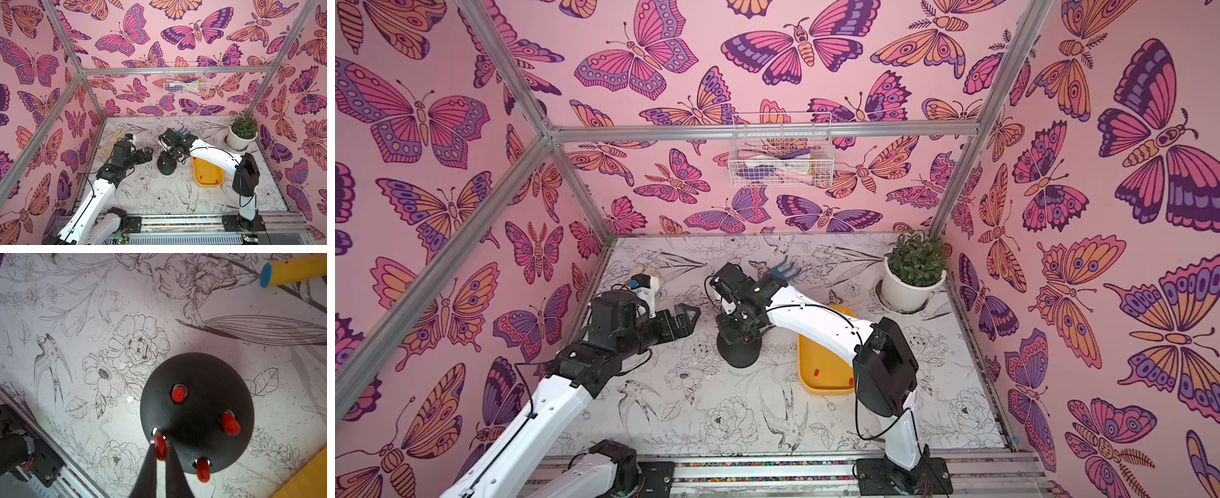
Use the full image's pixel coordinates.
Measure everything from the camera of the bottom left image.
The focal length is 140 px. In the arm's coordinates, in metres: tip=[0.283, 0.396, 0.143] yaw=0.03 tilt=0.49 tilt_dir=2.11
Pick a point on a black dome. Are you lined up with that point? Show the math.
Black dome: at (199, 372)
Where the gripper would land: (166, 440)
Gap right in the picture ≈ 0.026 m
Gap up in the picture ≈ 0.050 m
Picture right, in the arm's axes = (cos(yaw), sin(yaw)) = (cos(0.03), sin(0.03)) = (1.000, 0.030)
Picture up, in the arm's axes = (-sin(yaw), cos(yaw)) = (-0.030, 1.000)
Move = gap right · picture right + gap up · picture up = 0.026 · (1.000, 0.030) + 0.050 · (-0.030, 1.000) = (0.024, 0.051) m
Goal = tip + move = (0.283, 0.396) + (0.024, 0.051) = (0.307, 0.447) m
Distance to move = √(0.024² + 0.051²) = 0.056 m
Lined up (within 0.02 m)? 0.056 ≥ 0.02, so no
